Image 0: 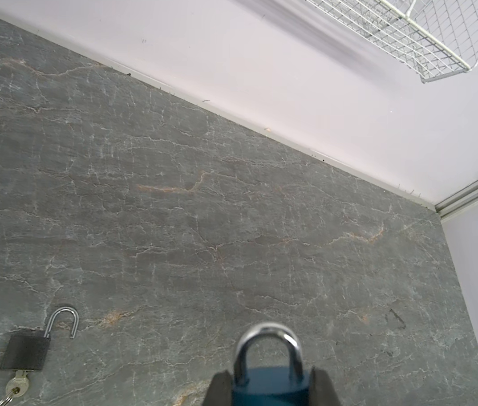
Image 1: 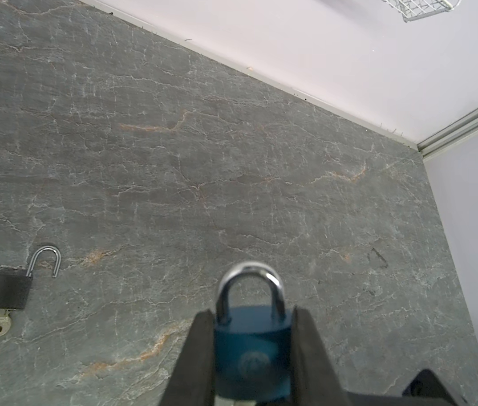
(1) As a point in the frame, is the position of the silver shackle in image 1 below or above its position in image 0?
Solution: Above
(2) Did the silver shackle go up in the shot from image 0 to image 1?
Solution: Yes
